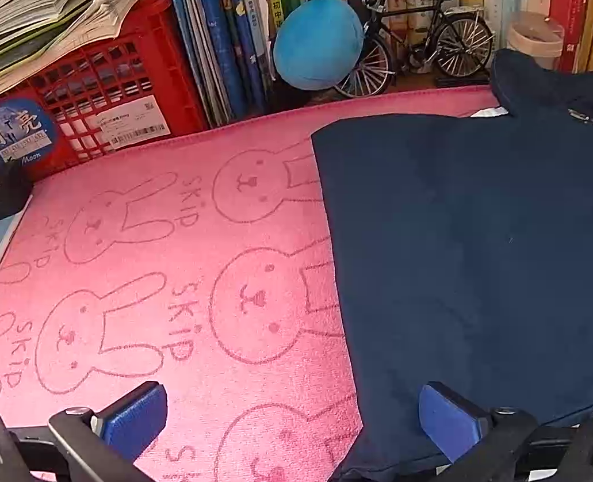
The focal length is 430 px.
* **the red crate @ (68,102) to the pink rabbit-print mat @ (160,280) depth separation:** 52 mm
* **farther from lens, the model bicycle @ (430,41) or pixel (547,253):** the model bicycle @ (430,41)
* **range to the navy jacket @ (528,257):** 191 mm
